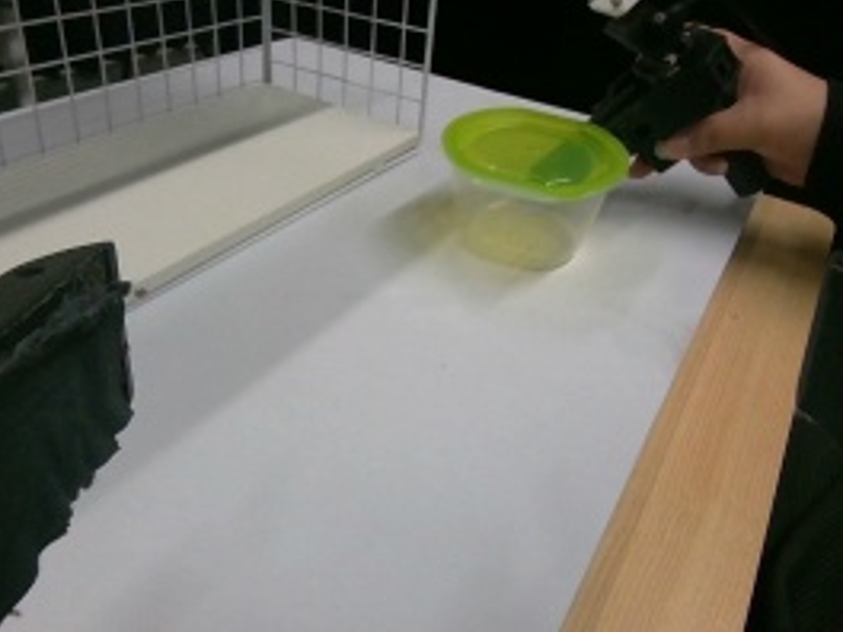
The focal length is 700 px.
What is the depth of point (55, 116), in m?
0.515
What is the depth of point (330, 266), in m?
0.383
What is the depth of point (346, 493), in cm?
25.3
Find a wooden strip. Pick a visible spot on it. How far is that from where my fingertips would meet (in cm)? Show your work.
Where the fingertips would meet: pixel (458, 295), depth ≈ 11.4 cm
Wooden strip: pixel (681, 406), depth ≈ 34.1 cm
Ahead = object depth - fingertip depth = 34.1 - 11.4 = 22.7 cm
Right of the fingertips ≈ 13.0 cm
Down from the fingertips ≈ 7.0 cm
Distance = √(ahead² + right² + down²) = √(22.7² + 13.0² + 7.0²) = 27.1 cm
